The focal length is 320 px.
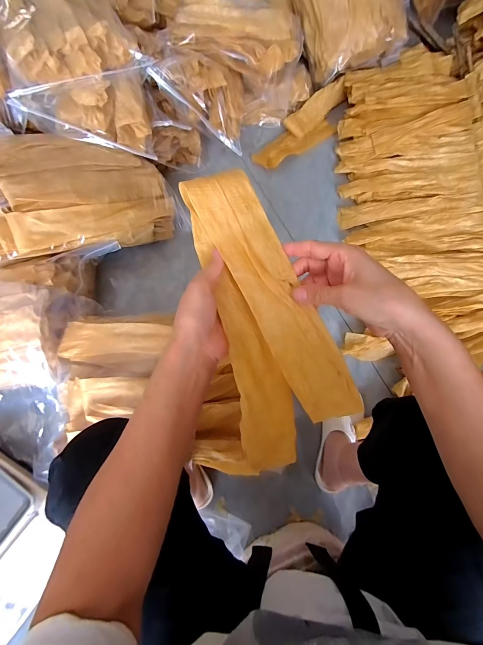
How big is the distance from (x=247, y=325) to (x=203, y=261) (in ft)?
0.28

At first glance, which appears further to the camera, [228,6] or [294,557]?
[228,6]

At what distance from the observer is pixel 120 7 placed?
945 mm

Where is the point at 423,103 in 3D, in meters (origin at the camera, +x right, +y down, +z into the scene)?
(0.548, -0.655, 0.934)

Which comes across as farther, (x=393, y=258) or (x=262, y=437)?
(x=393, y=258)

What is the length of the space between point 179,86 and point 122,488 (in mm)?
981

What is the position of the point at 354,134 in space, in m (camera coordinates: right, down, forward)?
(0.353, -0.586, 0.976)

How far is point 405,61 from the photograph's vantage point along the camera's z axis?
0.99m

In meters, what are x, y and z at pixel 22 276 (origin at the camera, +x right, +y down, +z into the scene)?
(-0.448, -0.096, 0.660)

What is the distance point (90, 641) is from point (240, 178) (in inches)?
15.63

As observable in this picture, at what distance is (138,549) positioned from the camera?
270 millimetres

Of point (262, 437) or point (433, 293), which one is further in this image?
point (433, 293)

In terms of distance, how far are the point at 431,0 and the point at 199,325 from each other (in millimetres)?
1700

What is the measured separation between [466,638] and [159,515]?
374 mm

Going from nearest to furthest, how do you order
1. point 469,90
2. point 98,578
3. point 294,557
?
1. point 98,578
2. point 294,557
3. point 469,90

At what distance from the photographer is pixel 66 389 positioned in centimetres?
65.3

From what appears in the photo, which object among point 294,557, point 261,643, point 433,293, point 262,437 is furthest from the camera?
point 433,293

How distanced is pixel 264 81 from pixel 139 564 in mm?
1162

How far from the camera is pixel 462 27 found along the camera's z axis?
1.03 m

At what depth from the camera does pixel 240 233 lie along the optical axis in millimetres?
331

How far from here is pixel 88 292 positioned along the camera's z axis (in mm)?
780

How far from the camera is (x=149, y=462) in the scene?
0.28 m

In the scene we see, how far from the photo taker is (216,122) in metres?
0.94
